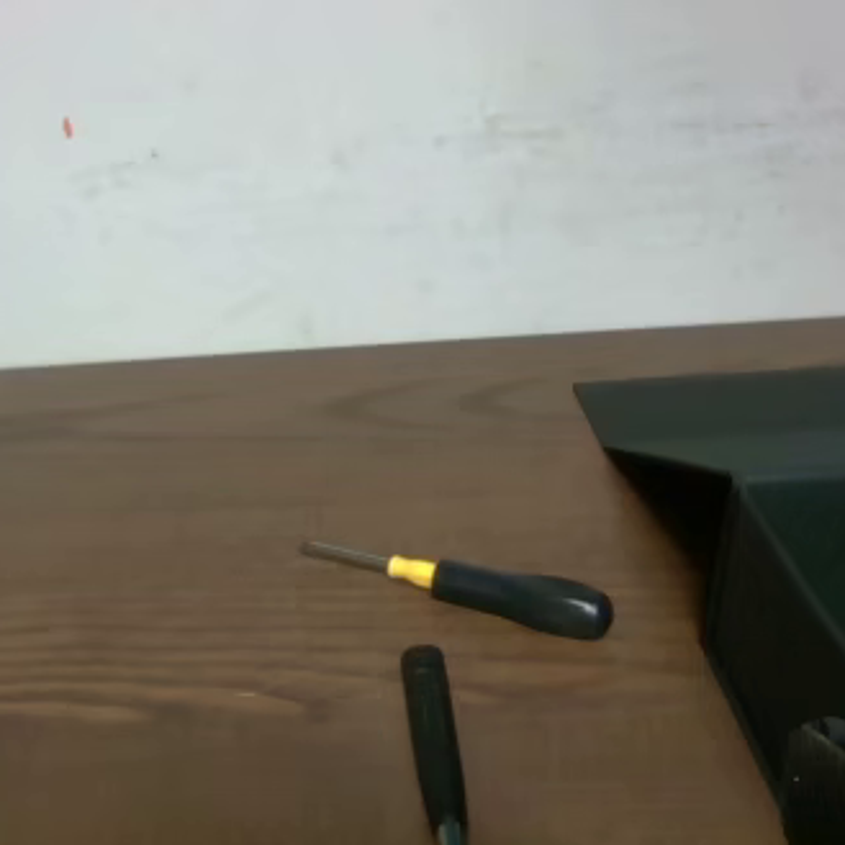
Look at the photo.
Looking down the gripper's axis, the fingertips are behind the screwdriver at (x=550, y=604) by twenty-one centimetres.
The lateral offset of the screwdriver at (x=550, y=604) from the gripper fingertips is seven centimetres right.
